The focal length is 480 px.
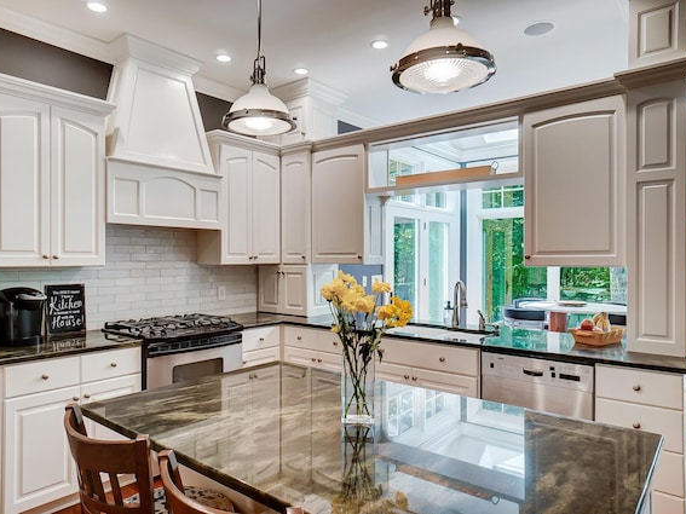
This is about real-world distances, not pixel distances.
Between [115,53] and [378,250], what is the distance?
2520 millimetres

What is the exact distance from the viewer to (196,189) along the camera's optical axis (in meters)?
3.73

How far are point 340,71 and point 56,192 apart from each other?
2384mm

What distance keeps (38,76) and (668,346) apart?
413 centimetres

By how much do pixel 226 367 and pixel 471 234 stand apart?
187 inches

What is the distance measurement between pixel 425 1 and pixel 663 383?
249 cm

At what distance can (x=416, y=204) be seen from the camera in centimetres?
615

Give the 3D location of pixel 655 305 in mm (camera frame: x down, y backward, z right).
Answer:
(258, -2582, 1664)

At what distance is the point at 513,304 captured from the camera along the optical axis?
649cm

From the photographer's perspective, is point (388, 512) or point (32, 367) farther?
point (32, 367)

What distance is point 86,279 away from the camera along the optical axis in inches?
132

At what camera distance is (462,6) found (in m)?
2.96

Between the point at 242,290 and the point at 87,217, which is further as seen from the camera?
the point at 242,290

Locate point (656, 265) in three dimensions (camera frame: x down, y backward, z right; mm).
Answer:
(45, -2576, 1667)

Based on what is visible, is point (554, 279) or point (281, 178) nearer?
point (281, 178)

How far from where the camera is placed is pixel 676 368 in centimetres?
233

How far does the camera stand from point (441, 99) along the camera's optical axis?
471 cm

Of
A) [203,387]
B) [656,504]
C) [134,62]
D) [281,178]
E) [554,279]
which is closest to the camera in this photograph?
[203,387]

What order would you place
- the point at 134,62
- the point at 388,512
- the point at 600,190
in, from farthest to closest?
1. the point at 134,62
2. the point at 600,190
3. the point at 388,512

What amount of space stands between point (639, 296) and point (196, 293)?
10.6 ft

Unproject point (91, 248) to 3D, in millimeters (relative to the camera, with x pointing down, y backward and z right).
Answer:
(-55, -3068, -1638)

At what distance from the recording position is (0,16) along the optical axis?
2.92 meters

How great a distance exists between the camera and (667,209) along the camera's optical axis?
2.55 metres
